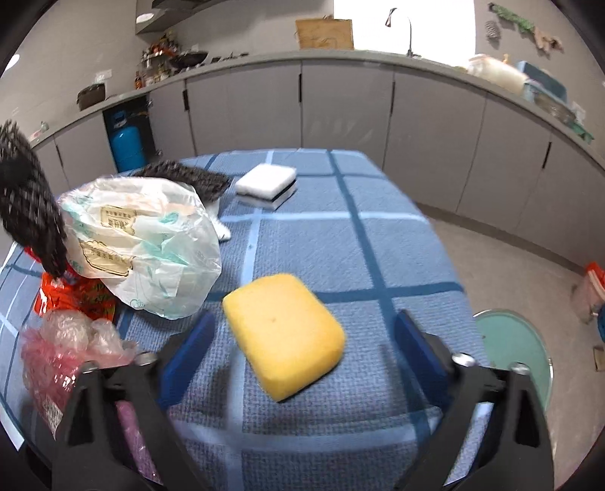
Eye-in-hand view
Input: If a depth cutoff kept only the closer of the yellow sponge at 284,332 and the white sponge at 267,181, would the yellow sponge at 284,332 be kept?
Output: Yes
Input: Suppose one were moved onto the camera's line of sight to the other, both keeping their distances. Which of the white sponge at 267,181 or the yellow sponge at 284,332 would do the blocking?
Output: The yellow sponge
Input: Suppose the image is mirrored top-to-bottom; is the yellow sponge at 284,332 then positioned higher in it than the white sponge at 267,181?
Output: Yes
